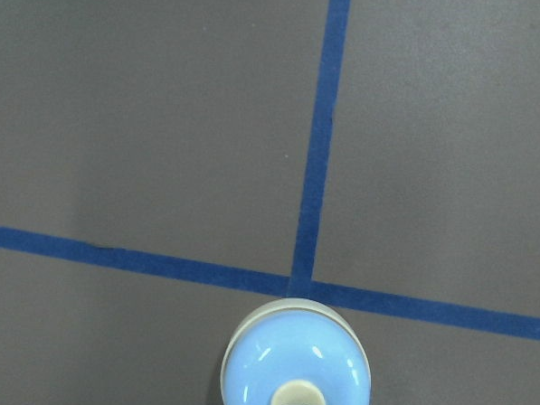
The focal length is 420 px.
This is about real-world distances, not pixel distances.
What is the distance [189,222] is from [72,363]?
0.281 ft

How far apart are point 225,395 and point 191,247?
66 mm

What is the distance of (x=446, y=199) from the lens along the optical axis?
19.1 centimetres

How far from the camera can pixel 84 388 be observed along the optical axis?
0.633 ft

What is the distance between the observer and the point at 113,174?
0.20 meters

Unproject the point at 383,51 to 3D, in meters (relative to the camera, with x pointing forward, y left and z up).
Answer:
(0.195, -0.053, 0.071)

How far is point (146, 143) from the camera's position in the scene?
0.20 meters

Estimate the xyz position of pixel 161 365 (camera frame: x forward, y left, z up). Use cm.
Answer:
(19.2, 5.0, -7.6)

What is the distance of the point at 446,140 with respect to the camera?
19.2 centimetres

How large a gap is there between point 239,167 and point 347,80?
0.07 metres

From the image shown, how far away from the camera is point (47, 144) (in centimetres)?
20.0

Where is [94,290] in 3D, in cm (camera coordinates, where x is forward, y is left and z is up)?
(19.5, 8.2, -4.1)

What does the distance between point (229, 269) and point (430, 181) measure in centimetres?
10.1

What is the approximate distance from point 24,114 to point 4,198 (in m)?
0.04

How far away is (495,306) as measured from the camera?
187mm

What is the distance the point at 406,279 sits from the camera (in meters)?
0.19

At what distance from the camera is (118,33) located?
0.659 ft

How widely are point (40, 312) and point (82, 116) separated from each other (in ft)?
0.31
